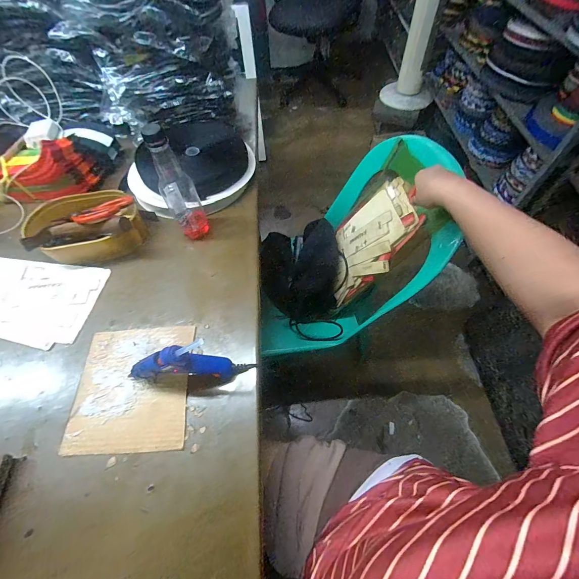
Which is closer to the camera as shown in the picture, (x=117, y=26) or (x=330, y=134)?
(x=117, y=26)

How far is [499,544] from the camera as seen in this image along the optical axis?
0.174 m

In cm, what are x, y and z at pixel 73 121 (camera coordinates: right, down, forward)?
(-48.6, -37.9, 65.6)

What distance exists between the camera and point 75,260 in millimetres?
519

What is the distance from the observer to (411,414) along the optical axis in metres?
1.039

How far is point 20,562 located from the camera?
1.085 ft

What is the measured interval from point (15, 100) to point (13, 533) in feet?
2.536

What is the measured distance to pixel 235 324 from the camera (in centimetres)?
46.5

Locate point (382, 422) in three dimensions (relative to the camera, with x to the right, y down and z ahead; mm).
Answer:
(329, 470, 1030)

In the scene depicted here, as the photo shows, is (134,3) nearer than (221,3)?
Yes

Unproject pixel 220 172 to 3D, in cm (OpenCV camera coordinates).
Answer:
(-14.4, -24.5, 60.8)

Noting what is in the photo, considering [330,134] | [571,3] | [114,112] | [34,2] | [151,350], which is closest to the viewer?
[151,350]

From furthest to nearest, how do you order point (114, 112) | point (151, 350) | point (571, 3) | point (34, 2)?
point (571, 3), point (114, 112), point (34, 2), point (151, 350)

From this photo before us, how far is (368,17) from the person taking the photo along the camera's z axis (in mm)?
1858

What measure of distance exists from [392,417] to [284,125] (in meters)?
1.852

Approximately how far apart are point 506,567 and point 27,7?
91.2 centimetres

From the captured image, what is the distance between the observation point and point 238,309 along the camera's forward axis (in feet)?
1.565

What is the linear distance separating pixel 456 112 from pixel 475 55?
216 millimetres

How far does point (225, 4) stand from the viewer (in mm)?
546

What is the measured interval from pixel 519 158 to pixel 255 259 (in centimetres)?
105.6

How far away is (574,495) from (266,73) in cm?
239.2

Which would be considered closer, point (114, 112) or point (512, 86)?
point (114, 112)

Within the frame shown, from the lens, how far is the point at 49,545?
341 millimetres
